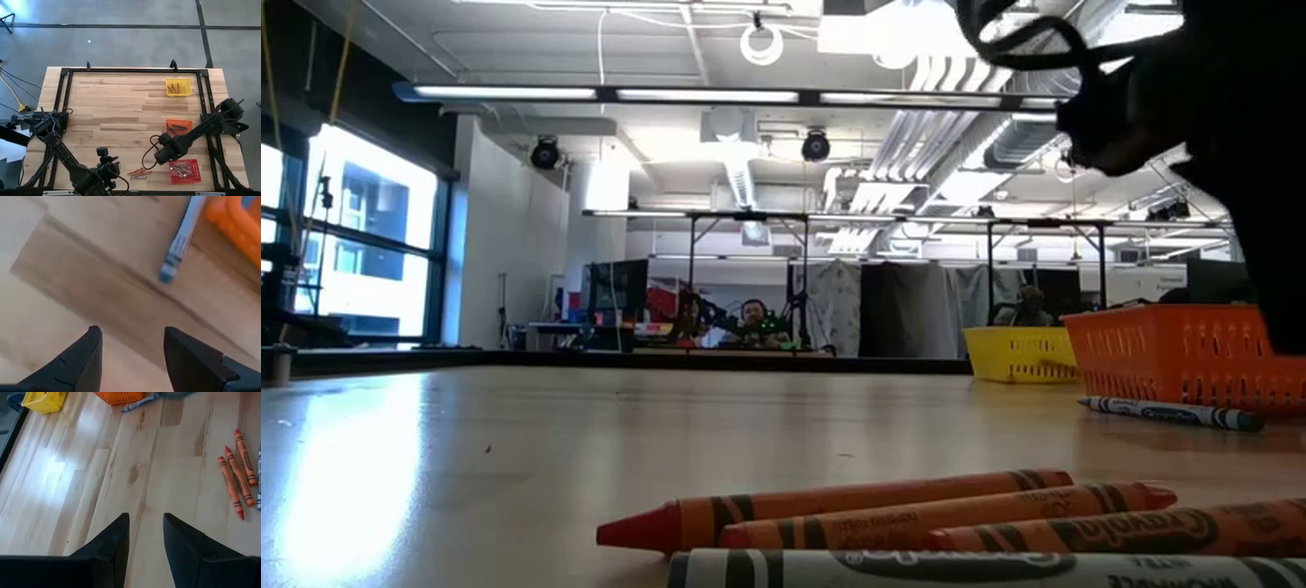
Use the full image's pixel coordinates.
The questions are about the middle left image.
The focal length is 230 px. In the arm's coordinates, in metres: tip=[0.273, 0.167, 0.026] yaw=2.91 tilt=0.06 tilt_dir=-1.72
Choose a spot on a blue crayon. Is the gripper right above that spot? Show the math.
Blue crayon: pixel (187, 226)
Where the gripper would land: (132, 309)
Gap right in the image ≈ 0.028 m
Gap up in the image ≈ 0.050 m
Image right, in the arm's axes = (cos(yaw), sin(yaw)) = (cos(2.91), sin(2.91)) = (-0.973, 0.230)
Image up, in the arm's axes = (-sin(yaw), cos(yaw)) = (-0.230, -0.973)
Move = gap right · image right + gap up · image up = 0.028 · (-0.973, 0.230) + 0.050 · (-0.230, -0.973) = (-0.039, -0.042) m
Target = tip + move = (0.273, 0.167) + (-0.039, -0.042) = (0.234, 0.125) m
Distance to move = √((-0.039)² + (-0.042)²) = 0.057 m
Lined up (within 0.02 m)? 0.057 ≥ 0.02, so no
